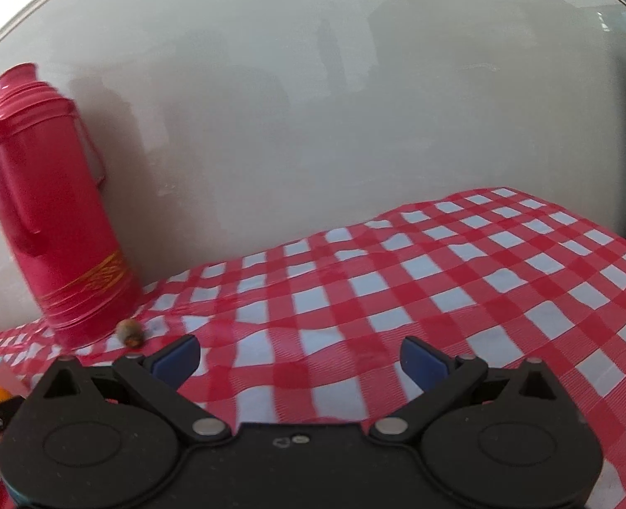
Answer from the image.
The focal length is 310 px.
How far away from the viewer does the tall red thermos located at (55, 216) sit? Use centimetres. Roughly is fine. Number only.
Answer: 24
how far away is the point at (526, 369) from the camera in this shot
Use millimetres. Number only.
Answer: 73
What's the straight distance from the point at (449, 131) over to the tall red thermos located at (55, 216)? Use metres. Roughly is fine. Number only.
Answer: 0.53
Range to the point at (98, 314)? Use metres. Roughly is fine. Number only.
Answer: 0.29
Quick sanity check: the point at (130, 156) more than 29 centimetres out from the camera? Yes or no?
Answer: yes
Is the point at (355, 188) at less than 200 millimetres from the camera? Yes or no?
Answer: no
